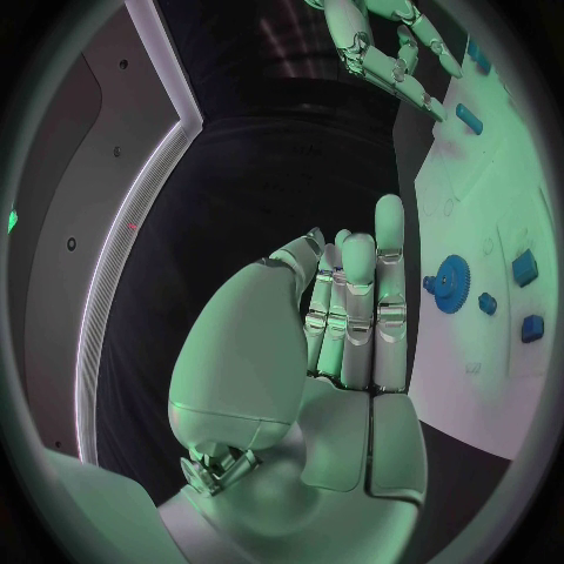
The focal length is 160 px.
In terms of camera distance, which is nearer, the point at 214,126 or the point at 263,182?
the point at 263,182

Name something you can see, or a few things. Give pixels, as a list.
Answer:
- board (470, 364)
- gear (449, 279)

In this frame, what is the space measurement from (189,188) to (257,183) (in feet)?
2.025

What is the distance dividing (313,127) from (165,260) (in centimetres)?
120.3

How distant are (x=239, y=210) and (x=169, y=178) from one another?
3.563 ft

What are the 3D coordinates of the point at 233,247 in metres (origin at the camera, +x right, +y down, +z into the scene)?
(-0.252, -0.138, 0.752)

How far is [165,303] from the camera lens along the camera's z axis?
0.788 meters

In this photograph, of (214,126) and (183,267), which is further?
(214,126)

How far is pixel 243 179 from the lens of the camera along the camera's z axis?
33.79 inches

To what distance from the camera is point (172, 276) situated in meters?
0.821

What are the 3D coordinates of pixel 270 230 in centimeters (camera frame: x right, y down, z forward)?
(-6.3, -19.2, 72.2)

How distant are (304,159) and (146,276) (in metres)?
1.240

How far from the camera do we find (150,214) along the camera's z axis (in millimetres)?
1107

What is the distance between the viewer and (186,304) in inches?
29.44

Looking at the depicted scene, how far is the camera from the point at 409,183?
1.031 feet

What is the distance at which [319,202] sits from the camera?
69.6 cm

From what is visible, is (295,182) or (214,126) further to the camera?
(214,126)

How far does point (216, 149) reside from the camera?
41.28 inches
